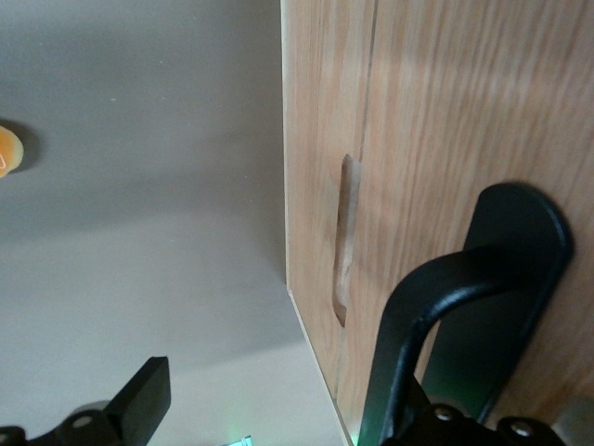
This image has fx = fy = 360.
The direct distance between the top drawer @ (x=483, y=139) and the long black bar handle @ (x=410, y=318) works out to 56 mm.
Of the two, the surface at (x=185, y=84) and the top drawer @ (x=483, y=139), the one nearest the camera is the top drawer @ (x=483, y=139).
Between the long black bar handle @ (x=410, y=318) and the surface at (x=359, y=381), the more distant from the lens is the surface at (x=359, y=381).
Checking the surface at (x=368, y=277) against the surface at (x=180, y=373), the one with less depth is the surface at (x=368, y=277).
